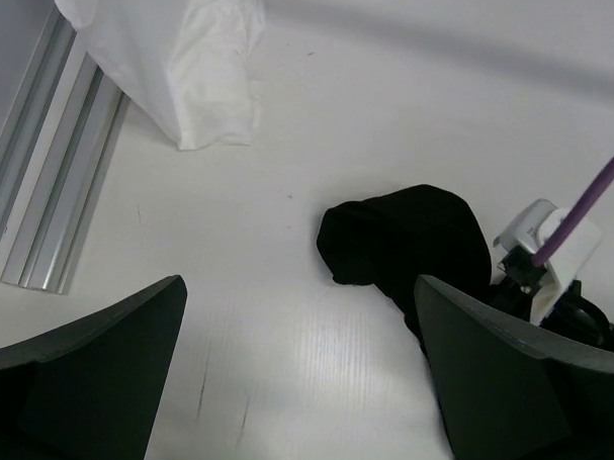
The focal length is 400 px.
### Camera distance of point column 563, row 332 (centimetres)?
28.0

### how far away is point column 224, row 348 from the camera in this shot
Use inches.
14.3

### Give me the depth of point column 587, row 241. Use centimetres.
24.1

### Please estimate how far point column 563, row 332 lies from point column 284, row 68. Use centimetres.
37.8

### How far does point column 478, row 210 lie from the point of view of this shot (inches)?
17.4

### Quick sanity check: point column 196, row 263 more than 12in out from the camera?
yes

